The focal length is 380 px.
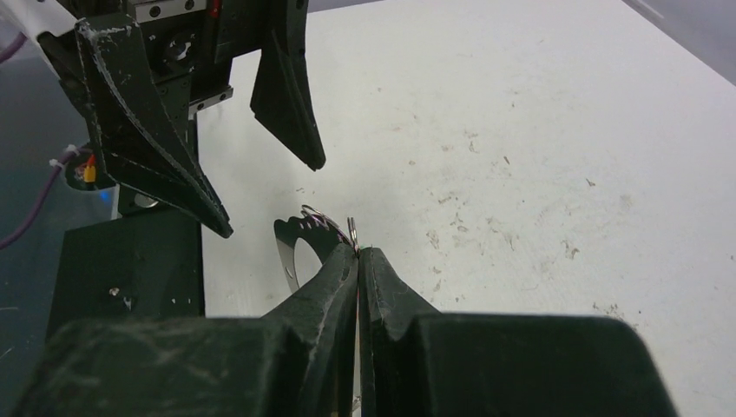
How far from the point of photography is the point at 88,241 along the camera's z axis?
14.98 inches

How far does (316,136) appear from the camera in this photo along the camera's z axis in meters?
0.27

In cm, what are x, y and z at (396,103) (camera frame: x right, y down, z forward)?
(4.0, -13.6, 49.5)

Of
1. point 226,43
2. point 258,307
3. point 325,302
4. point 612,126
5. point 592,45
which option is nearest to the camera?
point 325,302

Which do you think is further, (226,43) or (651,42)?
(651,42)

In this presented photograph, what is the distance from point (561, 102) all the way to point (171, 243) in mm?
498

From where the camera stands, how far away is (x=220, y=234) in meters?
0.22

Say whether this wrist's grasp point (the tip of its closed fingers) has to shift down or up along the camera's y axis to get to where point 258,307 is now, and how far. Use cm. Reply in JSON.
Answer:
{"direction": "down", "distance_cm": 7.2}

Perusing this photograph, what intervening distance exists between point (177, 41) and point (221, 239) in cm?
21.9

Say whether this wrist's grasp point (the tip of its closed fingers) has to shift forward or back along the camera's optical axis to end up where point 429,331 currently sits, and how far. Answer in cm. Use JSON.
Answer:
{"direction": "back", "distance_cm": 11.2}

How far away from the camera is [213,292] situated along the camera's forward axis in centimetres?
35.1

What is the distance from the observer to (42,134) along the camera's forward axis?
0.47 m

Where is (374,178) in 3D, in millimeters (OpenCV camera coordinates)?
(10, -33, 424)

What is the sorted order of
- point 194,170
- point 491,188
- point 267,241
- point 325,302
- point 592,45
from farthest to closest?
point 592,45, point 491,188, point 267,241, point 194,170, point 325,302

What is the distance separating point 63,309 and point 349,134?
1.112 feet

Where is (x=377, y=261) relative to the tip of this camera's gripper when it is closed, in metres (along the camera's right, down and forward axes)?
(0.007, -0.001, -0.027)

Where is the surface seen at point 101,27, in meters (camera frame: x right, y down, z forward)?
(-0.106, -0.072, 0.149)

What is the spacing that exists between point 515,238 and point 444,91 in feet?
0.76

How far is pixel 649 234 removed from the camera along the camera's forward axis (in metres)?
0.38

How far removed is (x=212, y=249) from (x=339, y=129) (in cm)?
20.6

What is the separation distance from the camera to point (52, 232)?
39.2 cm

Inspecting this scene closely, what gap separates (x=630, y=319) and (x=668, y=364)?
41 mm

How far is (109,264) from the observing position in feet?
1.20

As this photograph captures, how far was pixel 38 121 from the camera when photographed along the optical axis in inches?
19.16

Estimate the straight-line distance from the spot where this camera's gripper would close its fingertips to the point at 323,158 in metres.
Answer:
0.14

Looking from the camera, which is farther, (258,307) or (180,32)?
(258,307)

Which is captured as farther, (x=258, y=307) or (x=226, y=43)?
(x=258, y=307)
